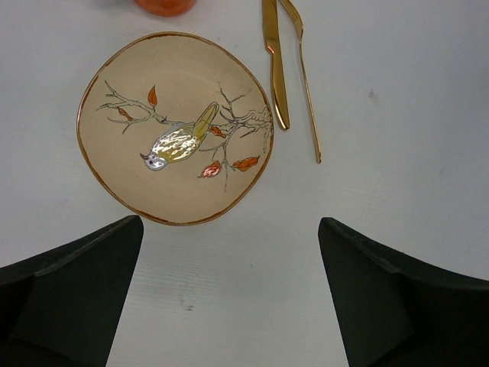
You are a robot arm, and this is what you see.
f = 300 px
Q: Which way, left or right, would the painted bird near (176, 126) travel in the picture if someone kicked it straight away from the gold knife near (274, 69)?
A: left
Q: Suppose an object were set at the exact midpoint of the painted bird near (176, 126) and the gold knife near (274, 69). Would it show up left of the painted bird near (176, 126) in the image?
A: no
